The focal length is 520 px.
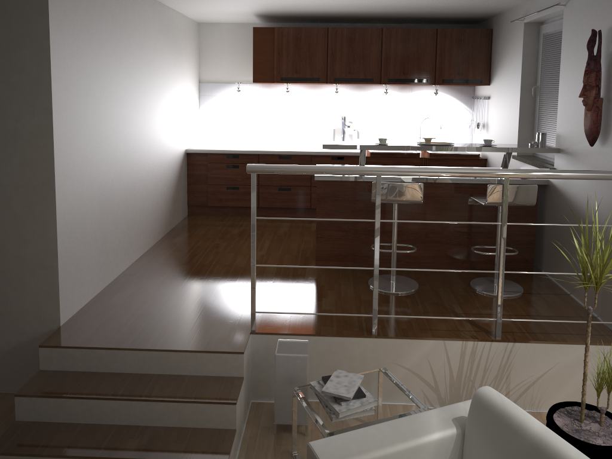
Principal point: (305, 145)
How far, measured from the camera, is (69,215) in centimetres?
339

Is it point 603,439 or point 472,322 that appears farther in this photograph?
point 472,322

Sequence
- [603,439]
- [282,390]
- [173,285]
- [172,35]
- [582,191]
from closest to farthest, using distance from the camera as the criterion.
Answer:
[603,439]
[282,390]
[582,191]
[173,285]
[172,35]

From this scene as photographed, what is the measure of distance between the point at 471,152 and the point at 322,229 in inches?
106

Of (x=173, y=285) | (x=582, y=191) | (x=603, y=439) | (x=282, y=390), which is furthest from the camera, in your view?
(x=173, y=285)

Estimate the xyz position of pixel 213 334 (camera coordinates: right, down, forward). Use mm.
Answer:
(-567, 1159, 3216)

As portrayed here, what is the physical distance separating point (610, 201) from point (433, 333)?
1440 mm

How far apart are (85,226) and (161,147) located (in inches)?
67.0

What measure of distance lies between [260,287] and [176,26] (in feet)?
10.2

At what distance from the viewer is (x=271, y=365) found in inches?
129

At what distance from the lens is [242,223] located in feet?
19.4

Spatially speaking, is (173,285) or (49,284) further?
(173,285)

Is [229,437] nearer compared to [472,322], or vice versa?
[229,437]

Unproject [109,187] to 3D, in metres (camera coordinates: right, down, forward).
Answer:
(-1.50, 0.32, 4.00)

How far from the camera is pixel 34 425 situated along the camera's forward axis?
2.80m

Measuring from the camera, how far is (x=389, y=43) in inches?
234

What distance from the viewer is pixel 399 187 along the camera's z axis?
378 centimetres

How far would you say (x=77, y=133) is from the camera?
3479 millimetres

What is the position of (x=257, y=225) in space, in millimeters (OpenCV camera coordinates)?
(-539, 887, 5858)

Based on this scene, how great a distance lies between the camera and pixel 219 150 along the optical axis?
6120 mm

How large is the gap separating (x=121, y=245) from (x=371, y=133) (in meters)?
3.51

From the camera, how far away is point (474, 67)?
593 centimetres

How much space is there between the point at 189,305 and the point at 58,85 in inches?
66.9
